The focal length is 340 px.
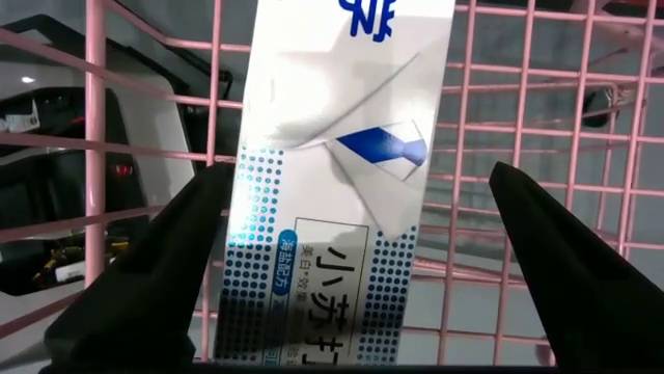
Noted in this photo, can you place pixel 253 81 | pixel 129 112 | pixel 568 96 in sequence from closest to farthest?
1. pixel 253 81
2. pixel 129 112
3. pixel 568 96

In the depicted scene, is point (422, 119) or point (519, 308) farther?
point (519, 308)

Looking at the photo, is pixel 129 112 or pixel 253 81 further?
pixel 129 112

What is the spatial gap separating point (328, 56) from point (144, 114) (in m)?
0.52

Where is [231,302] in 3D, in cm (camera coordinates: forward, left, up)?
(10.5, 2.9, -3.4)

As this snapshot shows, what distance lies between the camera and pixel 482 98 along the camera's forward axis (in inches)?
28.19

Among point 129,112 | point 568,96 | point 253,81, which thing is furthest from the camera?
point 568,96

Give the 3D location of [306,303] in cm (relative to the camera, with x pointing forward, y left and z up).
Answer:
(10.5, 0.6, -3.4)

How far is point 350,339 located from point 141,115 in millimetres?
547

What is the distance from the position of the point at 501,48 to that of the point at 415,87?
739mm

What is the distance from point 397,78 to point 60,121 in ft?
2.22

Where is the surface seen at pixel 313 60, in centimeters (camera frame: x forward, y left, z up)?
(10.3, 0.3, 4.0)

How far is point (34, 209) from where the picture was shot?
24.29 inches

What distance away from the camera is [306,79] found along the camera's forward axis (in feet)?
0.34

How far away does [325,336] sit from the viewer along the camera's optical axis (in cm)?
10.6

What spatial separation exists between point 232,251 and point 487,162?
72.5 cm

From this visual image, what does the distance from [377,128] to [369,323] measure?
2.39 inches

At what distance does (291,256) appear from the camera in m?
0.10

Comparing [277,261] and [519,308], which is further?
[519,308]

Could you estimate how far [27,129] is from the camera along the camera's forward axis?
590 millimetres

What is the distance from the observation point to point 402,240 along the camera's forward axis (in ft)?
0.34

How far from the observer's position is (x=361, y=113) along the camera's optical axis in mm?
103

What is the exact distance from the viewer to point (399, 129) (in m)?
0.10
